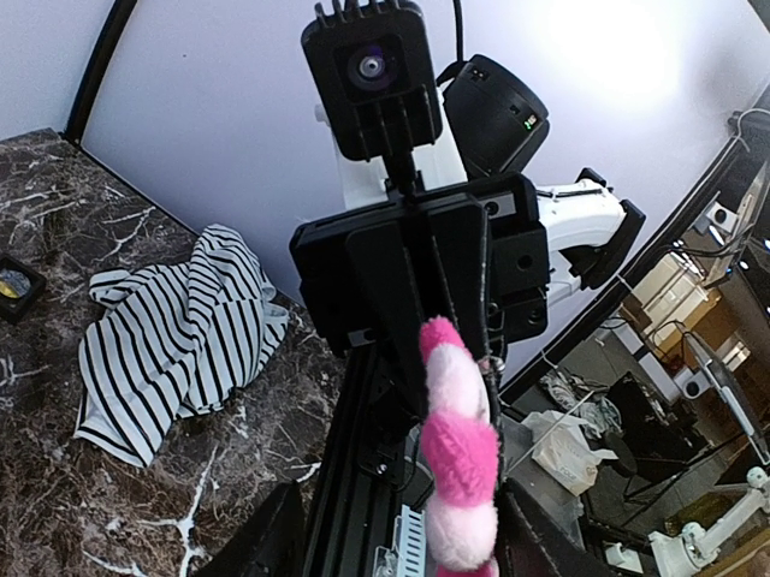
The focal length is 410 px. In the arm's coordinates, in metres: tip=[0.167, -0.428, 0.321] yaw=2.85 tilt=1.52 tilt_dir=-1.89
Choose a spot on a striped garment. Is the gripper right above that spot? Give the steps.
Striped garment: pixel (188, 331)
Where the gripper would land: (391, 503)
Offset right in the image ≈ -0.105 m
Offset up in the image ≈ 0.301 m
Image right, in the arm's axes = (cos(yaw), sin(yaw)) = (cos(2.85), sin(2.85)) = (-0.958, 0.287)
Image up, in the arm's axes = (-sin(yaw), cos(yaw)) = (-0.287, -0.958)
Move = offset right × image right + offset up × image up = -0.105 × (-0.958, 0.287) + 0.301 × (-0.287, -0.958) = (0.014, -0.318) m
Goal = tip + move = (0.167, -0.428) + (0.014, -0.318) = (0.181, -0.746) m
Distance to move = √(0.014² + (-0.318)²) = 0.318 m
Lined up (within 0.02 m)? 0.318 ≥ 0.02, so no
